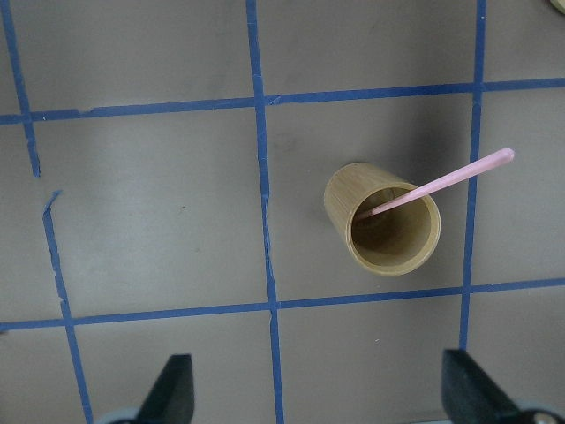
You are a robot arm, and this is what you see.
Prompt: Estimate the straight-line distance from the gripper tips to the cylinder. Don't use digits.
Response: Twenty-seven centimetres.

